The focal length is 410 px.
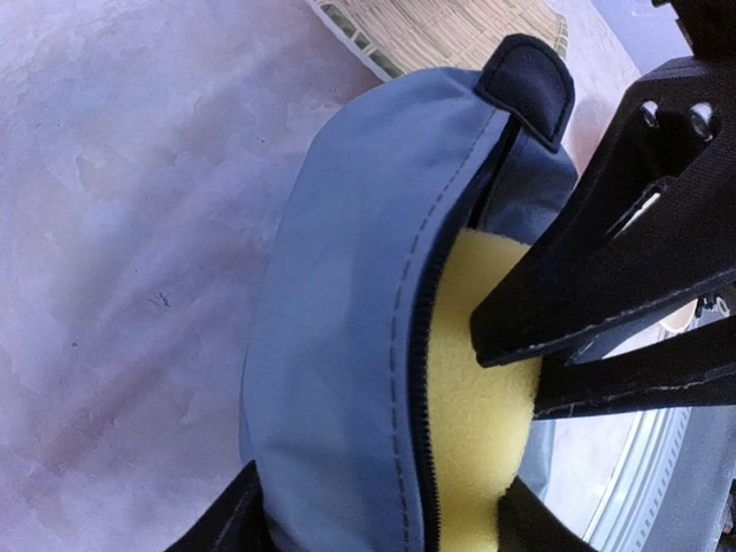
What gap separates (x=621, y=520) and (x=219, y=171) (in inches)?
14.59

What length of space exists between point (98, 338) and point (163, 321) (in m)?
0.025

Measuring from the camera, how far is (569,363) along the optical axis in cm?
8.0

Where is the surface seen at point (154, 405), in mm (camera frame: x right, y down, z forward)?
(-74, 44, 123)

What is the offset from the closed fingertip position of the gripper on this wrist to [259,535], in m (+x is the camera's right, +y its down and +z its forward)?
(-0.026, 0.008, -0.017)

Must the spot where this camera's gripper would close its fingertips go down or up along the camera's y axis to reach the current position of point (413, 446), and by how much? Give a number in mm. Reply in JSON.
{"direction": "up", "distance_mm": 24}

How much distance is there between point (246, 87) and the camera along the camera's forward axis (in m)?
0.155

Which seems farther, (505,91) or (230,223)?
(230,223)

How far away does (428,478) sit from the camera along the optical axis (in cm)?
5.9

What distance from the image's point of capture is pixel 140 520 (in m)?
0.112

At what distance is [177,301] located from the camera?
0.132m

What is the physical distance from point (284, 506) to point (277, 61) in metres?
0.172

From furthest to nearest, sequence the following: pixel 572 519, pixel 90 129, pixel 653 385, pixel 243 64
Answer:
pixel 572 519 > pixel 243 64 > pixel 90 129 > pixel 653 385

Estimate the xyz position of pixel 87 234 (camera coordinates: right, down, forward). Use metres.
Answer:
(-0.099, -0.015, 0.119)

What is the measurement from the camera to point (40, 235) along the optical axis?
0.362 feet

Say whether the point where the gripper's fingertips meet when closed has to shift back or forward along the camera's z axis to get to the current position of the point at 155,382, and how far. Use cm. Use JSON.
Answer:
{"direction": "forward", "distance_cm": 3.0}

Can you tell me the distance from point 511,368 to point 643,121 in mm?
64

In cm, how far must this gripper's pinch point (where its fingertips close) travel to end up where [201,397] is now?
7.1

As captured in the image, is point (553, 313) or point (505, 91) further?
point (505, 91)

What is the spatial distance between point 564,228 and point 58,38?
0.651 feet

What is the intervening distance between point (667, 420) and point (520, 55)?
0.371 metres

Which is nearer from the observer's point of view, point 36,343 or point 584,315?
point 584,315

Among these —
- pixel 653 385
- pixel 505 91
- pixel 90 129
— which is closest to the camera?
pixel 653 385

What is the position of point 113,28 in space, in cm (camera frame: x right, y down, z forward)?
(-11.0, -10.7, 12.8)

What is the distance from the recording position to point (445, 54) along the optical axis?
0.204 m

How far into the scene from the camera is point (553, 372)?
0.082 meters

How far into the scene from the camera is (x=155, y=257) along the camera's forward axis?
130 mm
